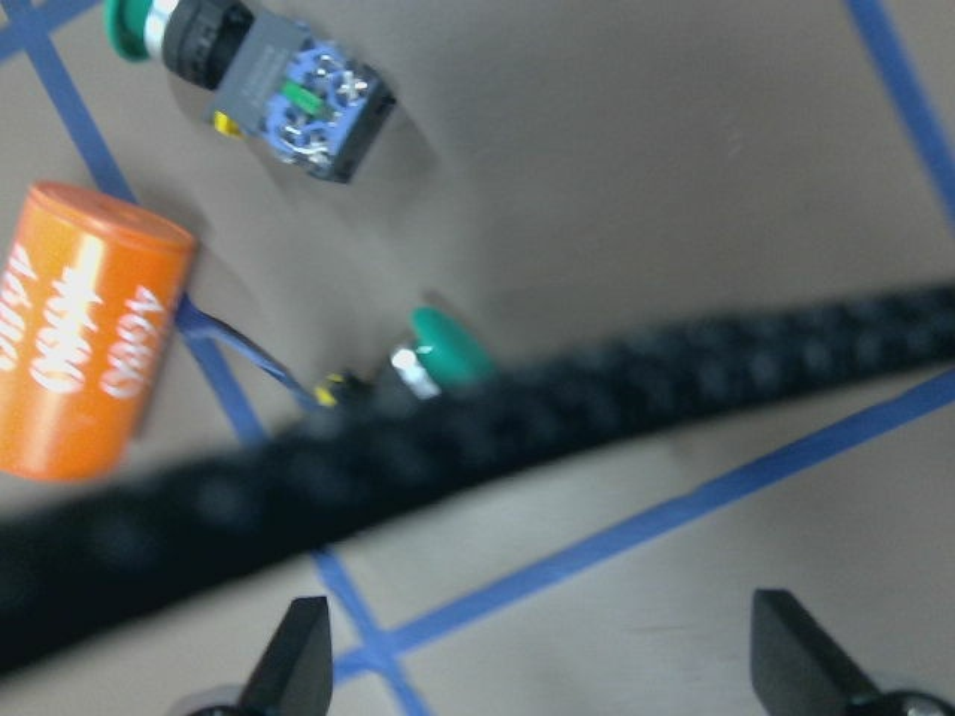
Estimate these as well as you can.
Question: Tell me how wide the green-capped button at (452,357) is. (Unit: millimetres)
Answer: about 17 mm

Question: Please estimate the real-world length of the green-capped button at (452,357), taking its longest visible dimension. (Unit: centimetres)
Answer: about 2.7 cm

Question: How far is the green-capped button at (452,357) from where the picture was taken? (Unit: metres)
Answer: about 0.207 m

